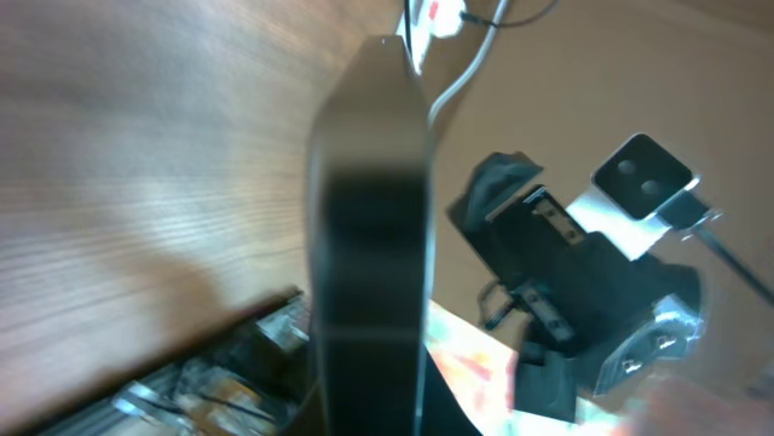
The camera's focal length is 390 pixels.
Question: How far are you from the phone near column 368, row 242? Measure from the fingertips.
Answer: 5.5 cm

